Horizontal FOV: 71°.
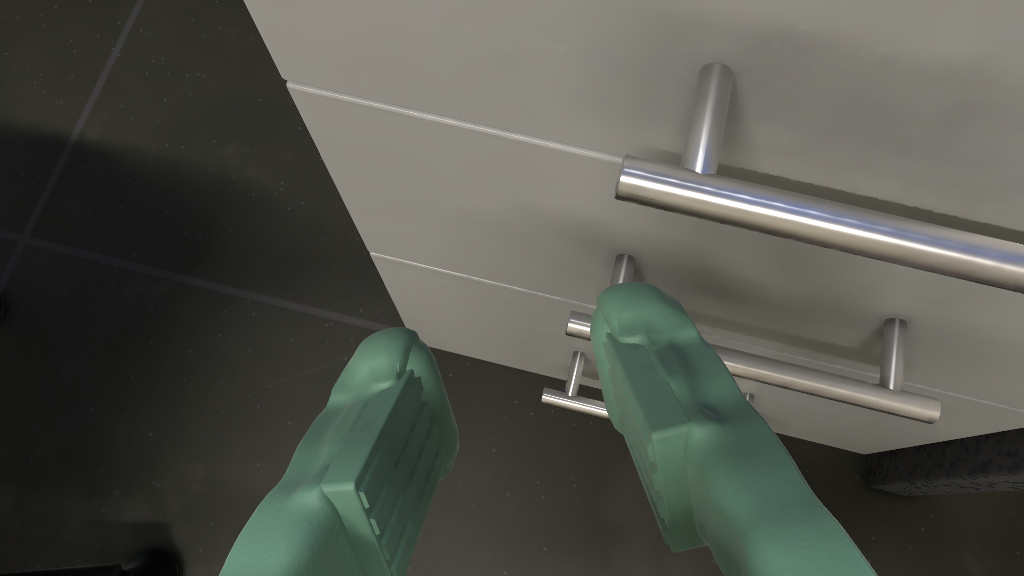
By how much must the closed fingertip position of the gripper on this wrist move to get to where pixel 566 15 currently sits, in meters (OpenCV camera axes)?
(0.013, -0.090, 0.057)

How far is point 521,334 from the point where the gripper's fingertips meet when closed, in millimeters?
395

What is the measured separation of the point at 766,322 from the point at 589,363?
0.205m

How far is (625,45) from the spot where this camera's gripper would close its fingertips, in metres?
0.108

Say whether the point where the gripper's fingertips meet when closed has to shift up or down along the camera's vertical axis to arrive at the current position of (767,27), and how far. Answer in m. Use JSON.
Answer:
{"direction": "up", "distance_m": 0.081}

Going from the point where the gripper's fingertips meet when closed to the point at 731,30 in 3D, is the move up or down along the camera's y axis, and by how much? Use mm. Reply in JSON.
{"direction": "up", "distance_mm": 82}

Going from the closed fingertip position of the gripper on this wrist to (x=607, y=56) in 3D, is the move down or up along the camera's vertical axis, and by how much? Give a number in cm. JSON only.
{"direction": "up", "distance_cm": 8.3}

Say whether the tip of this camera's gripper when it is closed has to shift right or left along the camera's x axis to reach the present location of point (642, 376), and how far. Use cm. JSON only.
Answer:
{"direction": "right", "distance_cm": 1.7}

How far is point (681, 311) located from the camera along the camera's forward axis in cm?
11.9

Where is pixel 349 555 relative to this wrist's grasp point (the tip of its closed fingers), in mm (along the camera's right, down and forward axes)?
(-25, 22, -32)

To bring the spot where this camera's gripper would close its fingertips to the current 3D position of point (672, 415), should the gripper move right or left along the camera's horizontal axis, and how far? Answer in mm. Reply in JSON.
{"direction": "right", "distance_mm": 20}

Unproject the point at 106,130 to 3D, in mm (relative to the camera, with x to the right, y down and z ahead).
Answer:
(-435, -169, 767)

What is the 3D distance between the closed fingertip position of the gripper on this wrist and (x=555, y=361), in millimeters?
455

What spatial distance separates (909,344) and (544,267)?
0.187 m

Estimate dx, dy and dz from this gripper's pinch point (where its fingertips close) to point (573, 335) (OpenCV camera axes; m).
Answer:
(0.026, 0.005, 0.192)

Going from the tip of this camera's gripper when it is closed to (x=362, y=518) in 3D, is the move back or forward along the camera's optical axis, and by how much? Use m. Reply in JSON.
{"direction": "back", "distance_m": 0.034}

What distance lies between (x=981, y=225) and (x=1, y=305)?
79.8 cm

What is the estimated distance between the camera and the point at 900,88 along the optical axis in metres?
0.186

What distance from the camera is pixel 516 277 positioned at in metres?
0.408

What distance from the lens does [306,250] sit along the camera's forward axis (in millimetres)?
729
